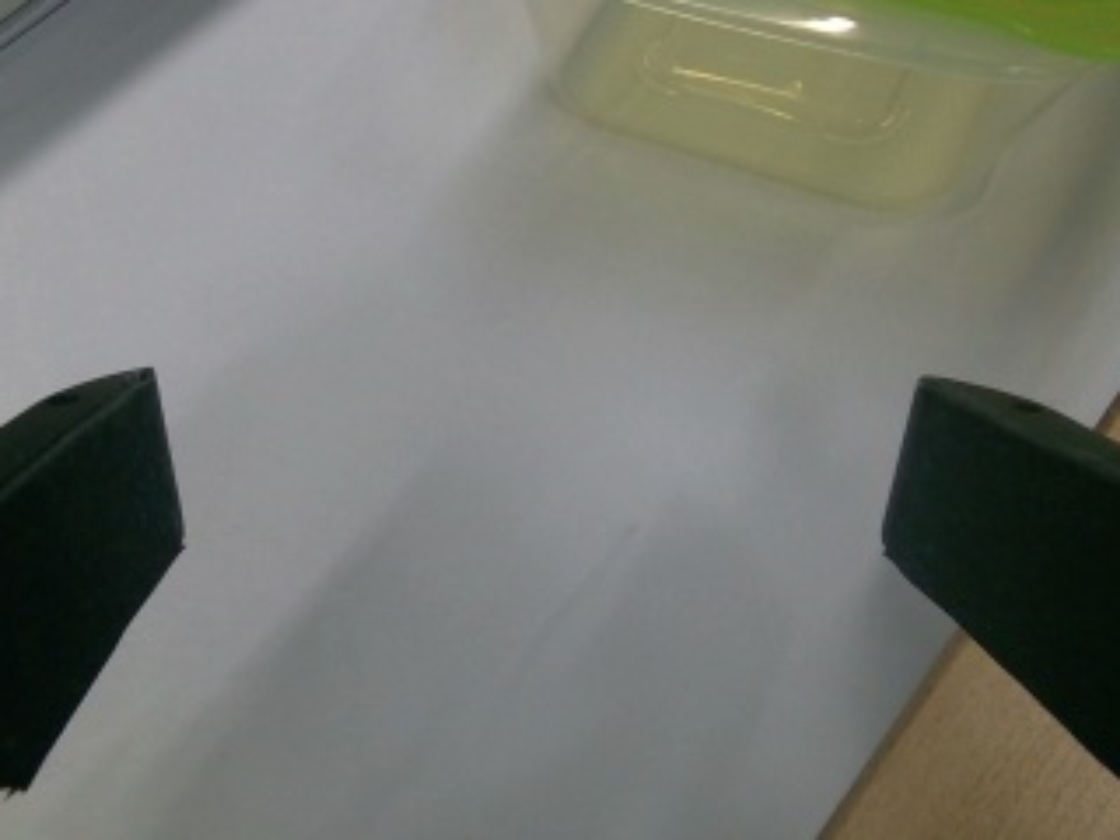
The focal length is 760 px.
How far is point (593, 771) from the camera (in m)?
0.108
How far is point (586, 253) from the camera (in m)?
0.147
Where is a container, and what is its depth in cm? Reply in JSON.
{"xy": [768, 106], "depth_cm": 15.6}
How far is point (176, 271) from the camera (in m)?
0.159
